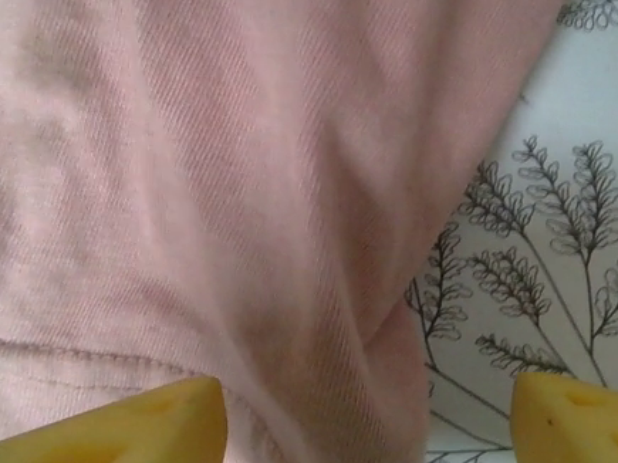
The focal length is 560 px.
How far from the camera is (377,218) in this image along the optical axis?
0.313 ft

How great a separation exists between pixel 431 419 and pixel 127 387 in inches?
2.37

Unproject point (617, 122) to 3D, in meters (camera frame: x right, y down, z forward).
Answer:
(0.056, -0.019, 0.094)

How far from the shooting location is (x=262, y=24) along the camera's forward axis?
9.1cm

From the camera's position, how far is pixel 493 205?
0.335 feet

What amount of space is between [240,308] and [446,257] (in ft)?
0.131

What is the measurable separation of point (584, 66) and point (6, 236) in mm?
111

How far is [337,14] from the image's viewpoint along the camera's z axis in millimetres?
87

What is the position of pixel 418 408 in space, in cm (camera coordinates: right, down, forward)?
(2.0, 3.2, 10.3)

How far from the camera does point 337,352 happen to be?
0.094m

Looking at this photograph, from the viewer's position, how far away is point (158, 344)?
113 mm

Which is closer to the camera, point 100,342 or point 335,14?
point 335,14

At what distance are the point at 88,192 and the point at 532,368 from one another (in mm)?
91

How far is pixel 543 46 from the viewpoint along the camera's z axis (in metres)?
0.094

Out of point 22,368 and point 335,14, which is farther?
point 22,368

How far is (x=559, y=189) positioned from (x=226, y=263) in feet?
0.204

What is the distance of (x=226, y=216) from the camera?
98mm

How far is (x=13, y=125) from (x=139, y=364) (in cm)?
5.1

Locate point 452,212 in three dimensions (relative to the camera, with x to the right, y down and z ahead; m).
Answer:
(0.027, -0.004, 0.103)

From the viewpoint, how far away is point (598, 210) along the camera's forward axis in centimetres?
9.7
